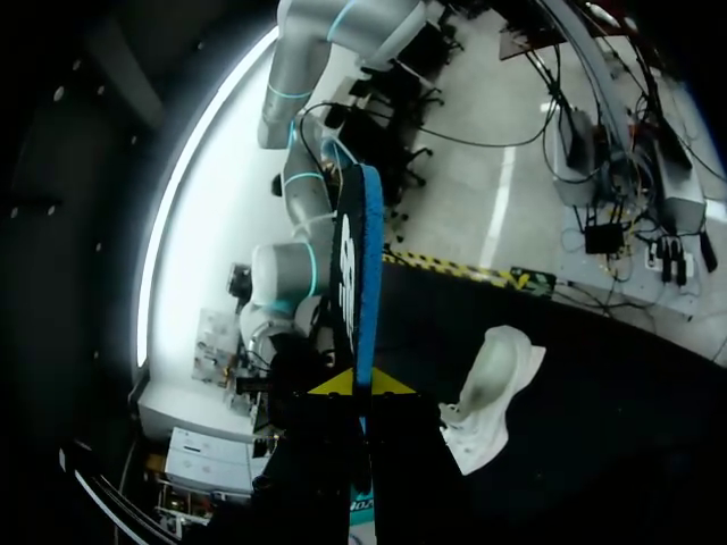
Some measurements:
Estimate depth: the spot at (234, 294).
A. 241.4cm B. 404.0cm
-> A. 241.4cm
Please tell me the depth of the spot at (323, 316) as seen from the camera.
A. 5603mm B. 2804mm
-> B. 2804mm
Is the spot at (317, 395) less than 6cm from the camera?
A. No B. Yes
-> A. No
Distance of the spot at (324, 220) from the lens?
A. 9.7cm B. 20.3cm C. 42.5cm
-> C. 42.5cm
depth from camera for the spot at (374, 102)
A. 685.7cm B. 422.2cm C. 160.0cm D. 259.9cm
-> D. 259.9cm
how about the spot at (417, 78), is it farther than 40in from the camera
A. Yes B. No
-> A. Yes
